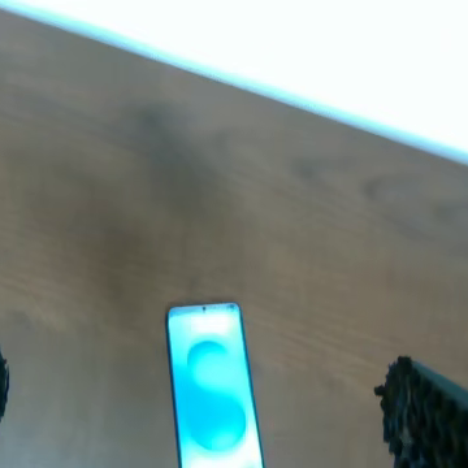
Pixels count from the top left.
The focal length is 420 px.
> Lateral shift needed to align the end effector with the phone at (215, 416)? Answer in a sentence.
Centering the tool tip on the phone at (215, 416) calls for a sideways translation of 0.02 meters right.
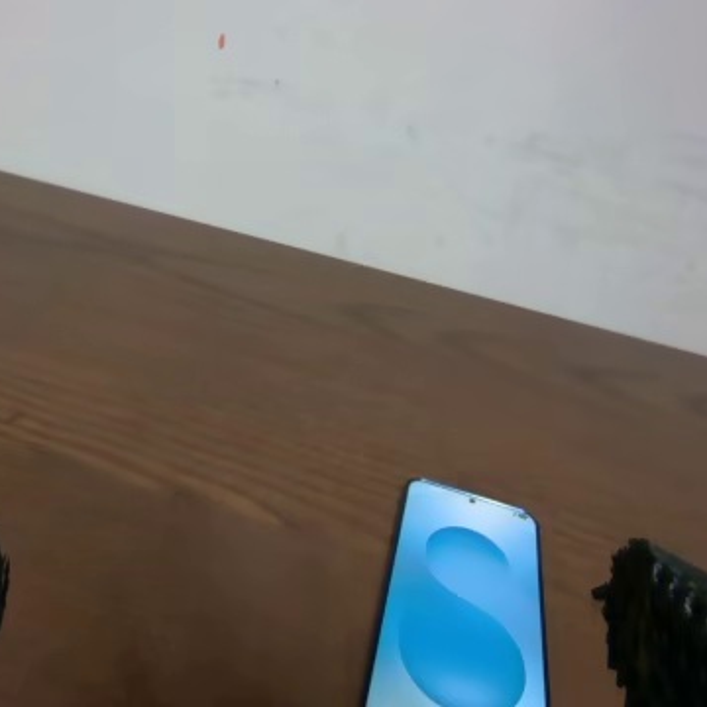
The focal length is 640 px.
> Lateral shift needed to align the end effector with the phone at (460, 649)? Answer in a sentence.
Centering the tool tip on the phone at (460, 649) calls for a sideways translation of 0.07 meters right.
